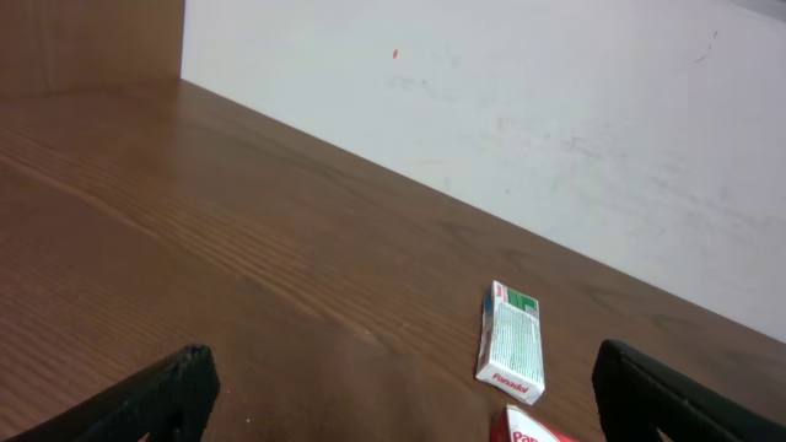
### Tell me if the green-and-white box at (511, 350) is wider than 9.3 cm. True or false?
False

